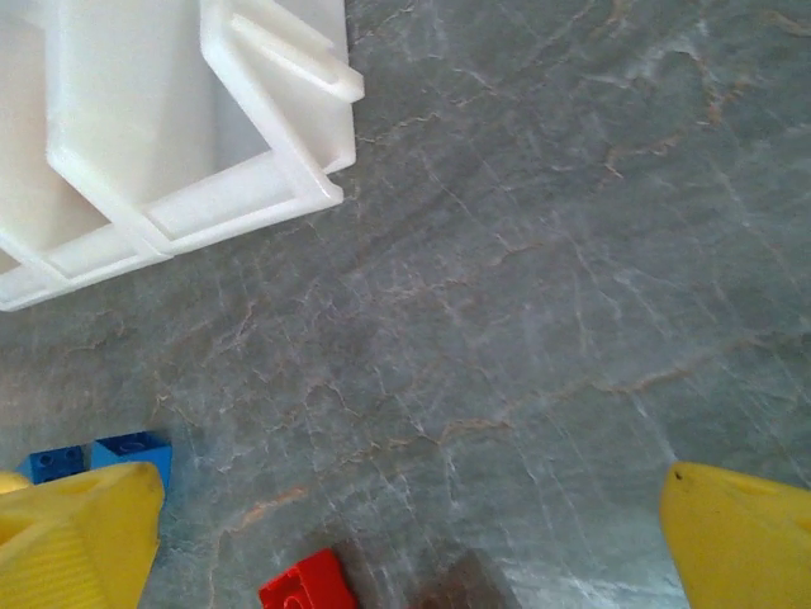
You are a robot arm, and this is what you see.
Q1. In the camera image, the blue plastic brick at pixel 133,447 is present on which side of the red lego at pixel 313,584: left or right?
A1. Left.

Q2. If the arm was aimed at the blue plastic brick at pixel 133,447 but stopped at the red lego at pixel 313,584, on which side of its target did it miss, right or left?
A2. Right.

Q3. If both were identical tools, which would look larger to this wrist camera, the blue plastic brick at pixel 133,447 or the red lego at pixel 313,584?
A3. The red lego.

